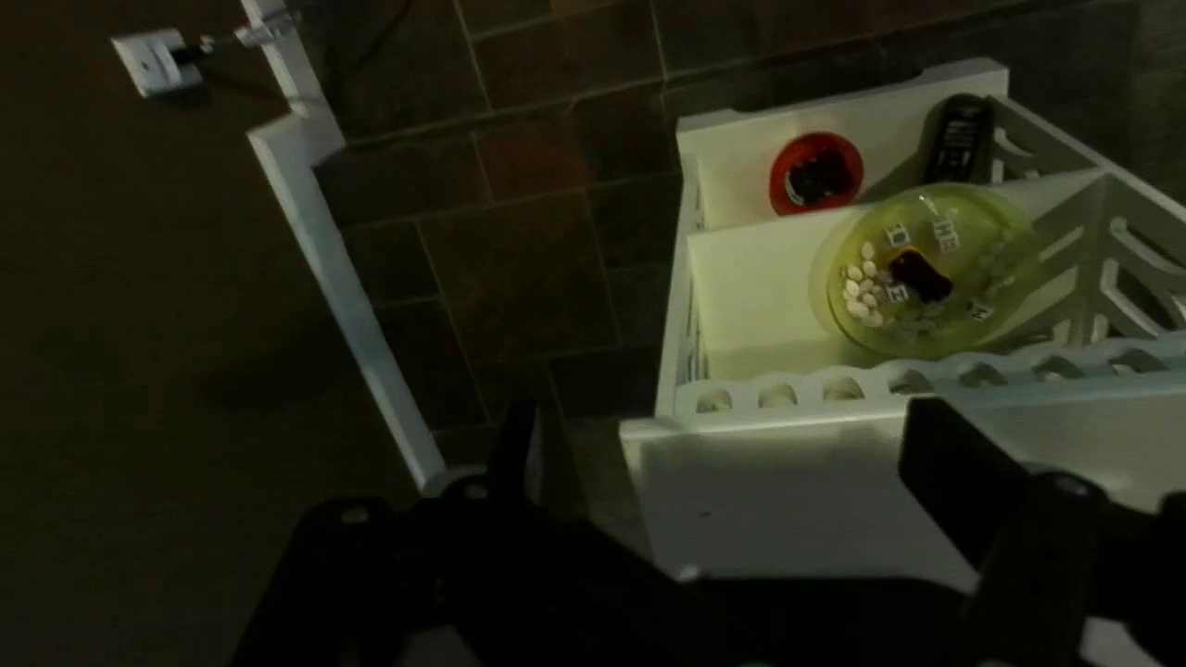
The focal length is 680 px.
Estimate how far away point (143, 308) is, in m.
0.864
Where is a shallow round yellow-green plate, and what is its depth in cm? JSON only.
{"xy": [983, 208], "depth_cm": 60.3}
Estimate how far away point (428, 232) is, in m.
1.238
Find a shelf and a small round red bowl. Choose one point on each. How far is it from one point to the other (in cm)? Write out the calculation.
Shelf: pixel (788, 506), depth ≈ 40.7 cm
Small round red bowl: pixel (819, 140), depth ≈ 88.1 cm
Difference in the image plane ≈ 39.7 cm
Depth difference = 88.1 − 40.7 = 47.4 cm
Straight-line distance = √(difference in the image plane² + depth difference²) = √(39.7² + 47.4²) = 61.8 cm
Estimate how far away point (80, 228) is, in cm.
78.7
